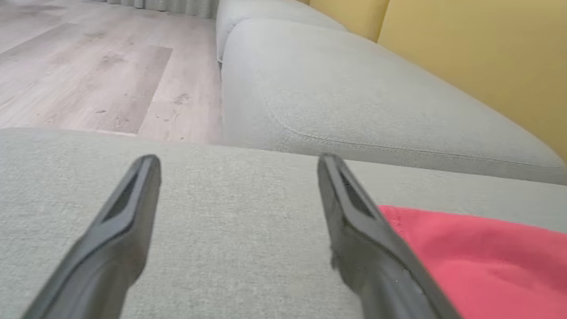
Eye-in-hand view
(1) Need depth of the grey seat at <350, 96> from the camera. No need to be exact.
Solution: 711 mm
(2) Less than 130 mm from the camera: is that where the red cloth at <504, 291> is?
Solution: no
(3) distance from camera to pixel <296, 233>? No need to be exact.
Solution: 295 mm
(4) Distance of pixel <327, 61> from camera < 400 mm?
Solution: no
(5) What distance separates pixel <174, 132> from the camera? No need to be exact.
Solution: 1252 mm
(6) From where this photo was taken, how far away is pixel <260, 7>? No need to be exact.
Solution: 1795 mm
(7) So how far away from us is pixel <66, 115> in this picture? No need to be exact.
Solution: 1196 mm
